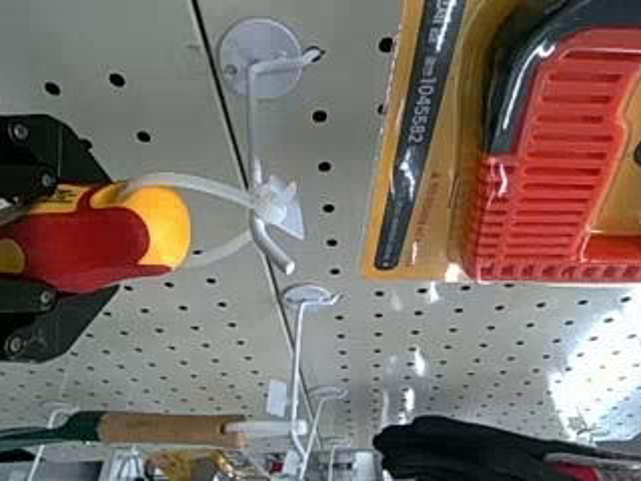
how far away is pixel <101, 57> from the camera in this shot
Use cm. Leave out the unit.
16.8
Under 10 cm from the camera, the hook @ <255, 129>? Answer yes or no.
no
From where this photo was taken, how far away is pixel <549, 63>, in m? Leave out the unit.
0.088
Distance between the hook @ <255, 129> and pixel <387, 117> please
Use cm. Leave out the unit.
10.3
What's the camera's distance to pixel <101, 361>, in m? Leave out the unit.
0.370
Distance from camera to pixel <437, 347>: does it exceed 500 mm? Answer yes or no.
no
